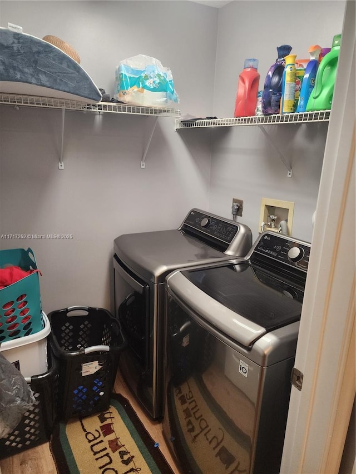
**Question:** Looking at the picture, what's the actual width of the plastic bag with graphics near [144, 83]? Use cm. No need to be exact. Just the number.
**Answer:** 35

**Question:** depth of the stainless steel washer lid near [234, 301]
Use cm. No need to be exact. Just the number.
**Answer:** 170

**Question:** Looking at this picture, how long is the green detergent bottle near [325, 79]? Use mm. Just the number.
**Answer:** 321

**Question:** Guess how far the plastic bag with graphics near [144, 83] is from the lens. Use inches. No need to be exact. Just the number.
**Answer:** 87

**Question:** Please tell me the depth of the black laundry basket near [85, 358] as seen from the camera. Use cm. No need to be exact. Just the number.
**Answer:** 218

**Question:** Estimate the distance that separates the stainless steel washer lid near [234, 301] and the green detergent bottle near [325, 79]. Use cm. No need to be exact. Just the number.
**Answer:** 98

